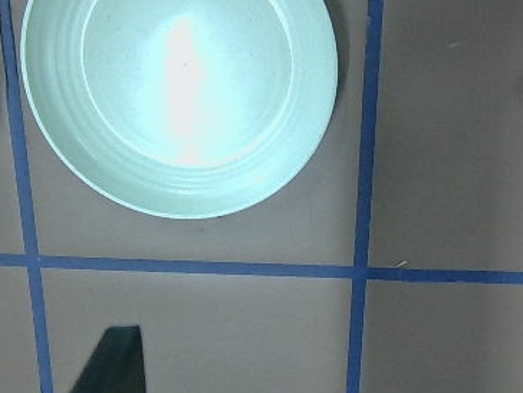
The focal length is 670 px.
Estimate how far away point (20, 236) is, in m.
0.483
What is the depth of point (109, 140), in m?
0.446
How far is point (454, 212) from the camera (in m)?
0.463
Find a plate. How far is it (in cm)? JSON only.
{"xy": [177, 45], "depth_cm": 42.8}
